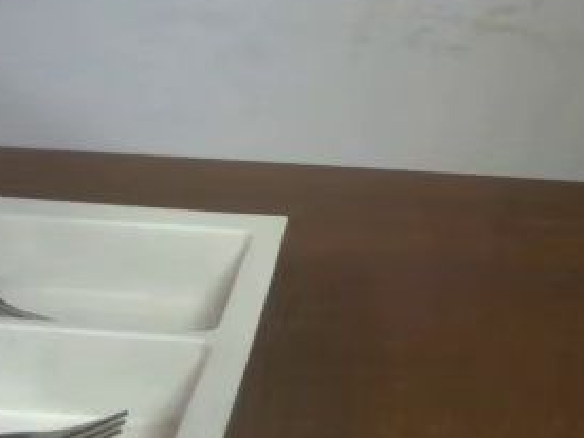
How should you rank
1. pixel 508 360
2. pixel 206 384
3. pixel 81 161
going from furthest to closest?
pixel 81 161, pixel 508 360, pixel 206 384

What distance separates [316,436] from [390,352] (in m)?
0.08

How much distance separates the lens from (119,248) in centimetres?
42.8

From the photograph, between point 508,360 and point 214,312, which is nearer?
point 508,360

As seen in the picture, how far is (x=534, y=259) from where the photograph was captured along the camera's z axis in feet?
1.58

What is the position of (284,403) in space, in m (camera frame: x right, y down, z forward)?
(-0.003, 0.094, 0.352)

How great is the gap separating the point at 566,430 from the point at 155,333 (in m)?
0.21

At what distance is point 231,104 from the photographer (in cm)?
61.5

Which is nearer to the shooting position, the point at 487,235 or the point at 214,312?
the point at 214,312

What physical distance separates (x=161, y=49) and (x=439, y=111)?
0.24m

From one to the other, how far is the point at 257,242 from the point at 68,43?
30.8 centimetres

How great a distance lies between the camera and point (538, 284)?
45.0cm

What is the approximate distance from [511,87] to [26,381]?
0.44 meters

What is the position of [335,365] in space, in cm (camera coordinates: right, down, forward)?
(2.5, 8.1, 37.9)

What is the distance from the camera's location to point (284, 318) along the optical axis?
419 mm

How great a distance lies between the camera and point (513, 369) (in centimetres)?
37.2

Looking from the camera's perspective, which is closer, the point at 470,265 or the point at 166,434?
the point at 166,434

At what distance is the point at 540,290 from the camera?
445mm

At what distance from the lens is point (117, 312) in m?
0.42

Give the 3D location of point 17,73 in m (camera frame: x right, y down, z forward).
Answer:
(-0.226, -0.122, 0.624)

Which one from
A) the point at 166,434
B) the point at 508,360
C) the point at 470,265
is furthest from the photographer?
the point at 470,265

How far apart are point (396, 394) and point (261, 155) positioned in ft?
1.06

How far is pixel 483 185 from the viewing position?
598 millimetres
